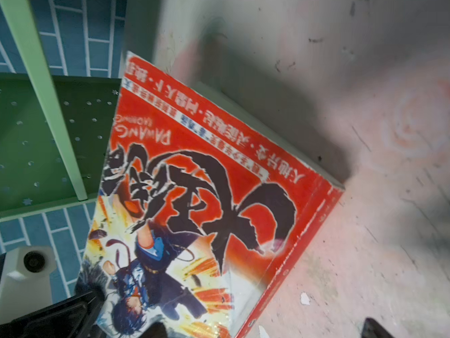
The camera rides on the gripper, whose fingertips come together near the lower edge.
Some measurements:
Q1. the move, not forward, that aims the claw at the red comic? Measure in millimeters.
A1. 28 mm left; 23 mm up

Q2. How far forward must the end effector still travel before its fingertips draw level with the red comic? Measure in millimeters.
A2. about 57 mm

